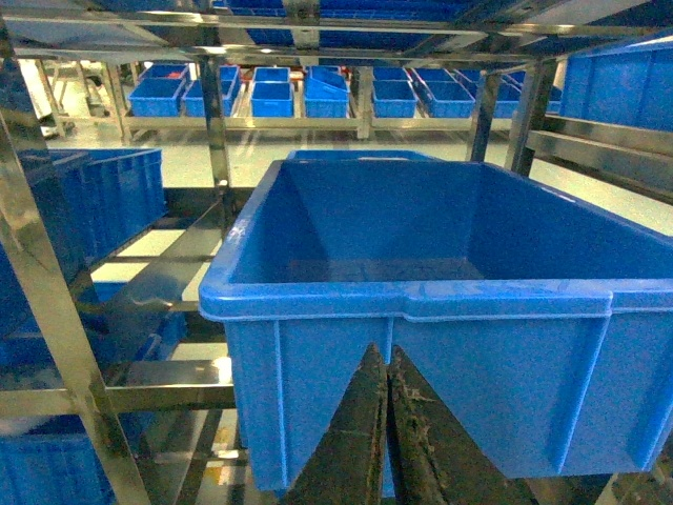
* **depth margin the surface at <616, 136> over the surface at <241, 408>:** 52.8 centimeters
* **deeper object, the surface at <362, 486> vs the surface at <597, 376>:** the surface at <597, 376>
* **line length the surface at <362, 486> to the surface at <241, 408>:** 24.0 centimeters
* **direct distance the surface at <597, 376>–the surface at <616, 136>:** 71.1 centimeters
